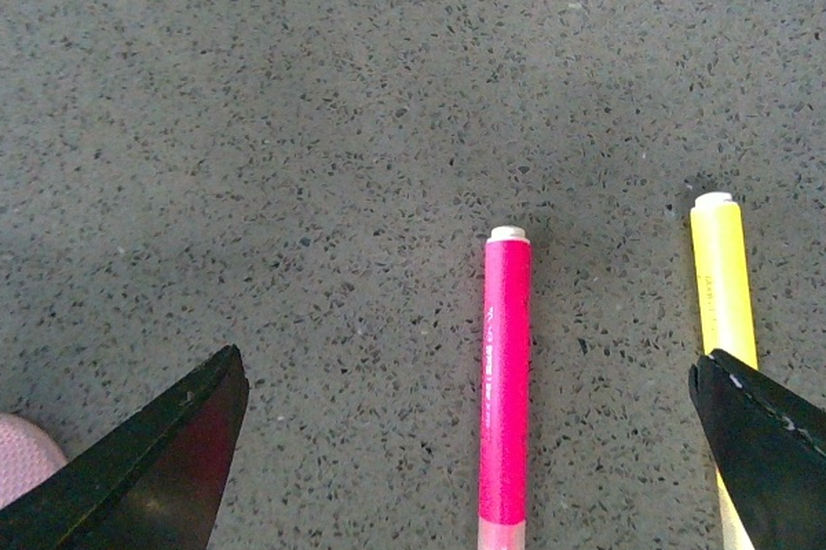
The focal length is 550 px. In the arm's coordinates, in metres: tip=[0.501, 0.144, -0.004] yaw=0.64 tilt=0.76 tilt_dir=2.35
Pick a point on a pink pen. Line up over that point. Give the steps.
Pink pen: pixel (504, 348)
Where the gripper would land: (469, 366)
Error right in the picture ~ 0.011 m
Error up in the picture ~ 0.006 m
Picture right, in the arm's axes = (cos(yaw), sin(yaw)) = (cos(0.64), sin(0.64)) = (0.802, 0.597)
Picture up, in the arm's axes = (-sin(yaw), cos(yaw)) = (-0.597, 0.802)
Move = error right * picture right + error up * picture up = 0.011 * (0.802, 0.597) + 0.006 * (-0.597, 0.802) = (0.005, 0.011) m
Target = tip + move = (0.501, 0.144) + (0.005, 0.011) = (0.506, 0.155) m
Distance to move = sqrt(0.005**2 + 0.011**2) = 0.012 m
Lined up already (within 0.02 m)? 0.012 < 0.02, so yes
